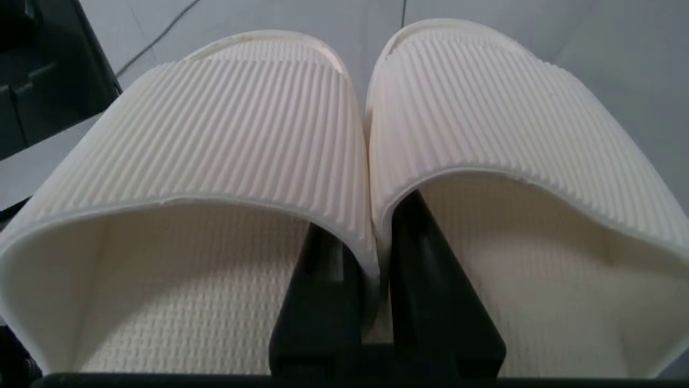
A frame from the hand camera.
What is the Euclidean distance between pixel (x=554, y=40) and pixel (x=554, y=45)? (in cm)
around 0.7cm
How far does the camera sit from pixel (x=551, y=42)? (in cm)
around 35.2cm
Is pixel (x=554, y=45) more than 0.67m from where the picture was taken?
no
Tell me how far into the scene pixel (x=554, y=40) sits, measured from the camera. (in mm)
around 352mm
